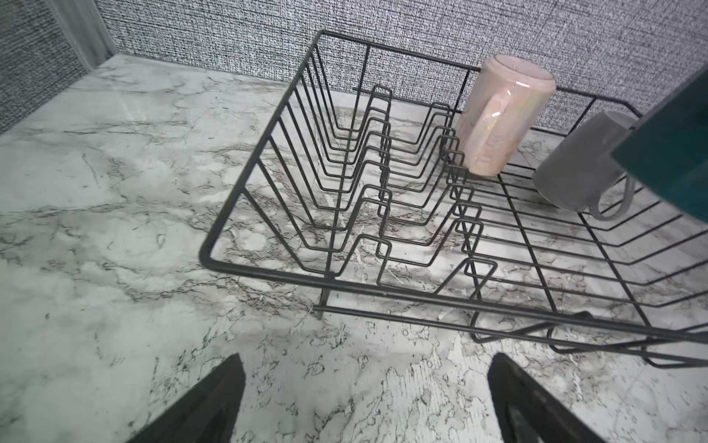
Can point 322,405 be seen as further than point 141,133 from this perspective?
No

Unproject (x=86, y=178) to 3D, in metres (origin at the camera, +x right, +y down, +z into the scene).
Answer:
(-0.295, -0.048, 0.262)

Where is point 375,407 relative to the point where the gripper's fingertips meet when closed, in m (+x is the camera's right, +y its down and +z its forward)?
(0.009, 0.078, 0.095)

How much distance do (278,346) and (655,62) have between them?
0.85 meters

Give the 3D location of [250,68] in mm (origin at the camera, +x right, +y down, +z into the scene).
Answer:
(-223, -291, 483)

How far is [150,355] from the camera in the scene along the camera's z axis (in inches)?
7.21

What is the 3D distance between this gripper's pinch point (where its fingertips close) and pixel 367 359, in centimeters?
12.6

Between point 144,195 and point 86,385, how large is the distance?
0.17m

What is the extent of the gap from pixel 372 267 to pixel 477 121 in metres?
0.19

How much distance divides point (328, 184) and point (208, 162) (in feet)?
0.49

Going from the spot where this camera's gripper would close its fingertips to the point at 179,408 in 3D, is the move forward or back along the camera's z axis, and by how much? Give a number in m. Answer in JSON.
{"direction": "back", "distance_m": 0.024}

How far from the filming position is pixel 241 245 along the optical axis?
250 mm

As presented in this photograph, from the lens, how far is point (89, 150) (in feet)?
0.93

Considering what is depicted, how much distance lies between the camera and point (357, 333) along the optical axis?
8.62 inches

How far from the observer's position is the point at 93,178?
264 millimetres

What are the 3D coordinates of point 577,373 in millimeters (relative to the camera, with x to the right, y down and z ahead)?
(201, 129, 233)

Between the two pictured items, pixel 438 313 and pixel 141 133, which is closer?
pixel 438 313

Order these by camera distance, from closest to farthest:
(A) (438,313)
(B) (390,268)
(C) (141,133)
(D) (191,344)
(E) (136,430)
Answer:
(E) (136,430), (D) (191,344), (A) (438,313), (B) (390,268), (C) (141,133)

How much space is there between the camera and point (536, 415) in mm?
62

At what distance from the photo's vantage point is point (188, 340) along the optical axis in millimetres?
193

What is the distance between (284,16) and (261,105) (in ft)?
0.55

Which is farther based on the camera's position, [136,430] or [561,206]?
[561,206]

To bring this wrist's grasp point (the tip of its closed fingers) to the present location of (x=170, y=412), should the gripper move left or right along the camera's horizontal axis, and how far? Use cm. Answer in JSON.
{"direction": "left", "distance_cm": 5.4}

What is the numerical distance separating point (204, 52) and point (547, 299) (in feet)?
2.16

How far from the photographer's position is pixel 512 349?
0.775 feet

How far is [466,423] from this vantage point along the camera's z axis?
0.19 m

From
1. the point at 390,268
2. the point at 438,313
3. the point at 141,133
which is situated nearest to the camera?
the point at 438,313
